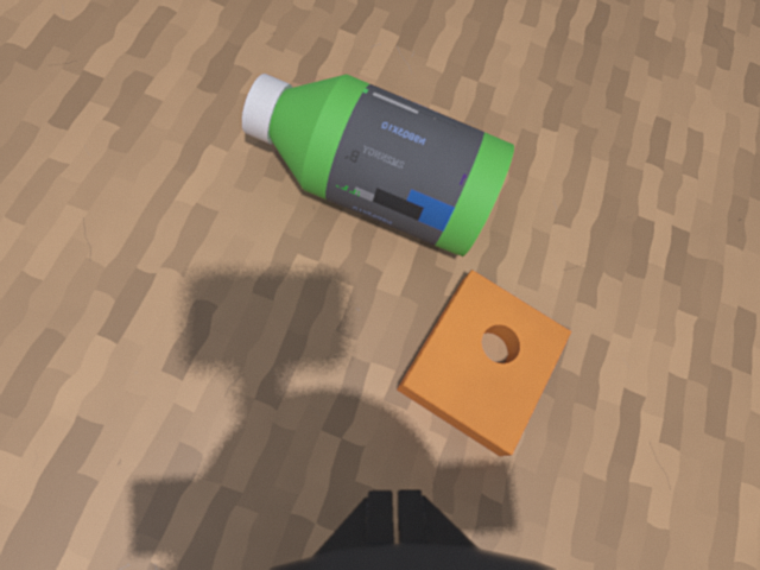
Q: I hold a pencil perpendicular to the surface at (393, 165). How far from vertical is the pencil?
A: Approximately 37°.
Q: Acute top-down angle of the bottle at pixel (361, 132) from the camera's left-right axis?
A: Approximately 21°.
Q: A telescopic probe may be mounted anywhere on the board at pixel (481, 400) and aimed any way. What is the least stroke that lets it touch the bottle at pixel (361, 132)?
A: Approximately 0.7 centimetres.
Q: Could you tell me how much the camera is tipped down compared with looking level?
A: Approximately 69°.
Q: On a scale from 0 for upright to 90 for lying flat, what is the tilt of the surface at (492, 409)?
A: Approximately 90°.
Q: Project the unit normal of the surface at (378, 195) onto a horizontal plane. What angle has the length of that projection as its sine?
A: Approximately 67°.
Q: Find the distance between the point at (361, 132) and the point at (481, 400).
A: Approximately 13.0 centimetres.
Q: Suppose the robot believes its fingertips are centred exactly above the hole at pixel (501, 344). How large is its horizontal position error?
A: Approximately 9.3 centimetres.
